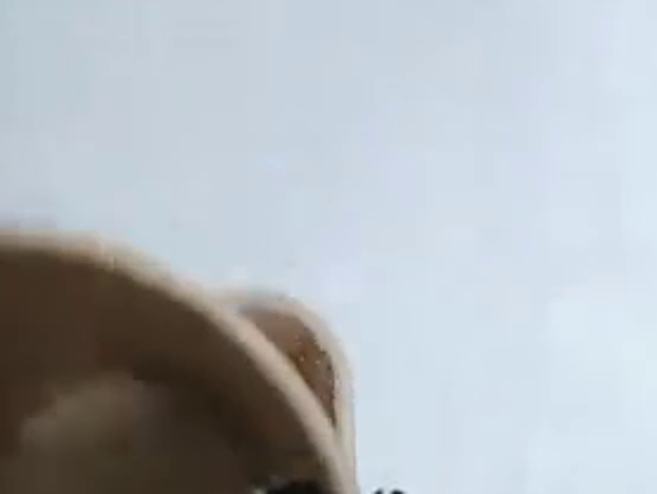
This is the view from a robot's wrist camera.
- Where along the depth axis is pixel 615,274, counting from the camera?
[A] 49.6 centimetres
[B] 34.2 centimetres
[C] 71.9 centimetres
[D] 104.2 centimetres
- [B]
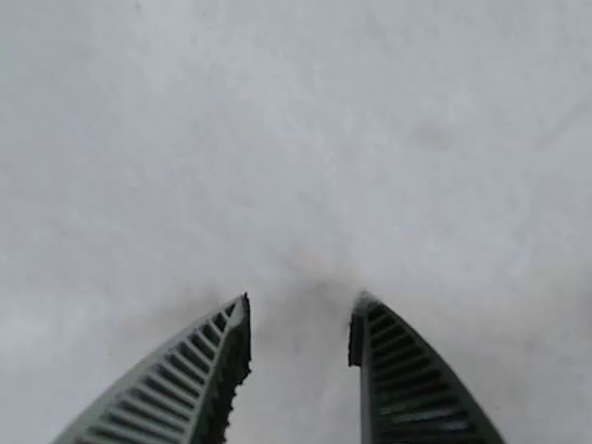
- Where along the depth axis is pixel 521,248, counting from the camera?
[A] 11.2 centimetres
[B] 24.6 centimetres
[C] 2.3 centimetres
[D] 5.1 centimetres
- [A]
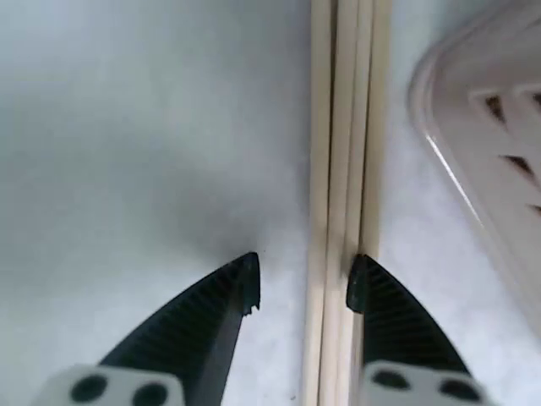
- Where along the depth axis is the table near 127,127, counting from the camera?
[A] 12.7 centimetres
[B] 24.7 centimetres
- [A]
